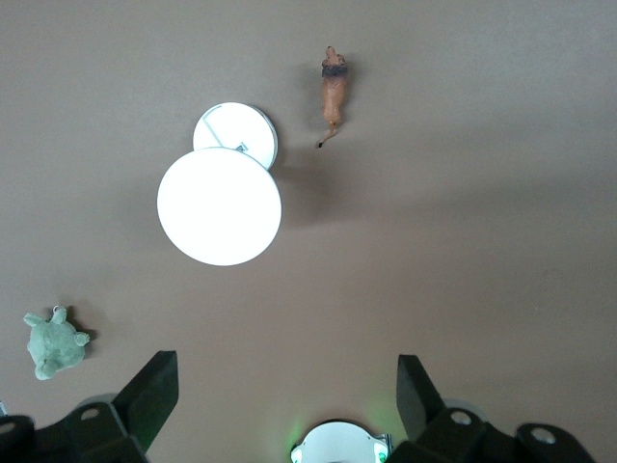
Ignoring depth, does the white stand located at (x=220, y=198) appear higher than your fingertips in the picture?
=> yes
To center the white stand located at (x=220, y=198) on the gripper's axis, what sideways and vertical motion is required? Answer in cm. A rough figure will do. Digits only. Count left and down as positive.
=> [+8, -8]
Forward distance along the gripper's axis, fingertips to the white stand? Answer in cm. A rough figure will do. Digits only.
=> 20
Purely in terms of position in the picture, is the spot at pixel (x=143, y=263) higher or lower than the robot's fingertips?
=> higher
